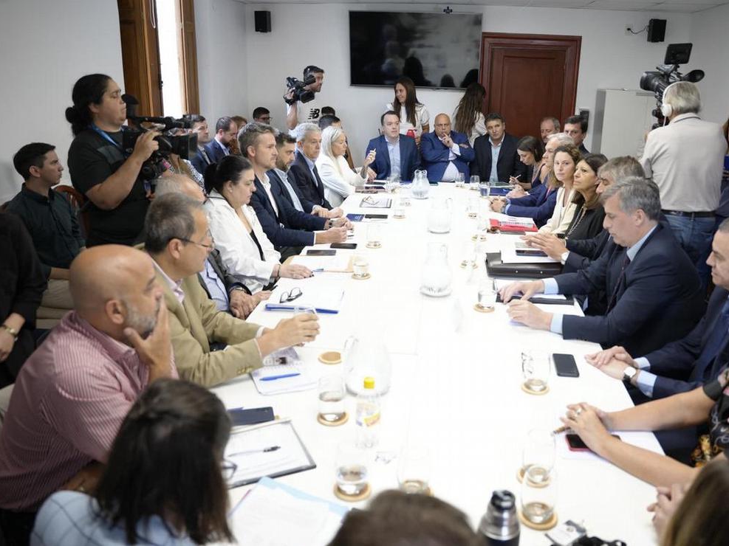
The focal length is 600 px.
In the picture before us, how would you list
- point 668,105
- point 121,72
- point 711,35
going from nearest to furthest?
point 668,105 → point 121,72 → point 711,35

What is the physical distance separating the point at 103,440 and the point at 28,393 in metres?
0.21

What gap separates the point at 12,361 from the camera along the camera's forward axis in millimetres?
2395

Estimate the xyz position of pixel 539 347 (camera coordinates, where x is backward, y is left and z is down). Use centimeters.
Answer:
(-220, -65, 28)

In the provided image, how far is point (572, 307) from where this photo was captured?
2622 millimetres

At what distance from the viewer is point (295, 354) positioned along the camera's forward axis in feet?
6.91

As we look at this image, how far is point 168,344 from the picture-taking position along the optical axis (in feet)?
5.51

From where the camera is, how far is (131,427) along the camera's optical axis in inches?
41.0

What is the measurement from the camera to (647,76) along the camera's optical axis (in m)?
4.57

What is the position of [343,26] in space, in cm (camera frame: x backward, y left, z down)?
(-797, 27, -325)

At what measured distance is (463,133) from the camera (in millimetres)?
7491

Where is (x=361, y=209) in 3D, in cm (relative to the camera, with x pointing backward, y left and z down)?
(-475, 2, -50)

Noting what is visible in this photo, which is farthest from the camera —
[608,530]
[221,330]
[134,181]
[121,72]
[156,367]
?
[121,72]

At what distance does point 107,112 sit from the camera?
3094 mm

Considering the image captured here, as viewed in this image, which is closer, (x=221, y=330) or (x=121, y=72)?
(x=221, y=330)

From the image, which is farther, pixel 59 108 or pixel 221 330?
pixel 59 108

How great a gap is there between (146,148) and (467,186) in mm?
3518

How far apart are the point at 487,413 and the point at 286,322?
733 mm

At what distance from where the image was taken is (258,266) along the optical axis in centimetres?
312

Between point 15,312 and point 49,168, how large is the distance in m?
1.21

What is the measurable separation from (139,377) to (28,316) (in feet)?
3.64

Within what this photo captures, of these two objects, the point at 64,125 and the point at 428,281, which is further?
the point at 64,125

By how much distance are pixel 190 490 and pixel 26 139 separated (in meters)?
3.72
